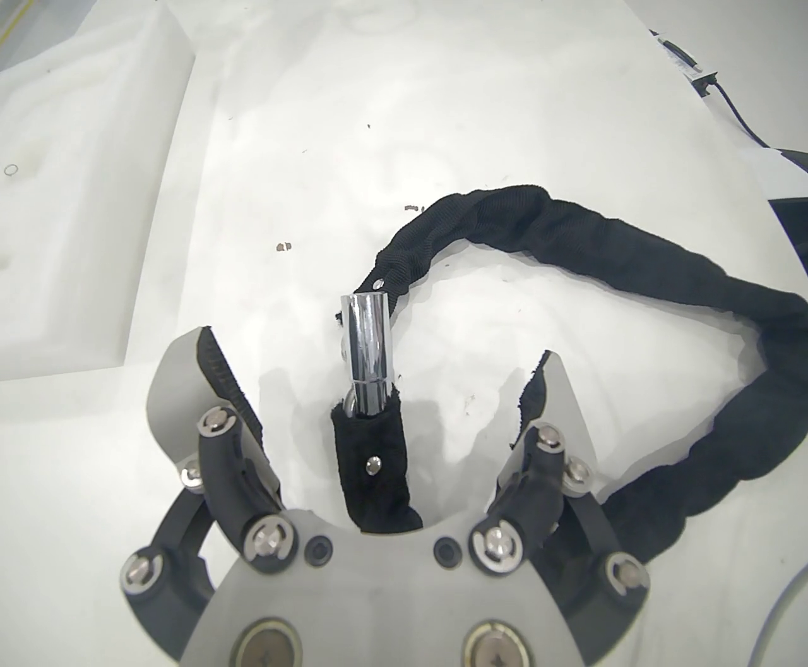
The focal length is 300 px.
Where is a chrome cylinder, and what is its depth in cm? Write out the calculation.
Location: (366, 313)
Endpoints: (366, 293), (369, 416)
Span in pixels = √((369 - 366)² + (416 - 293)²) = 123 px
Actual span ≈ 4.7 cm
Depth = focal length · actual span / span in pixels = 300 · 4.7 / 123 = 11.5 cm
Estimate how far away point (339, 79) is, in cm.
22.3
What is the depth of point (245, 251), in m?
0.184
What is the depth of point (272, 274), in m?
0.176
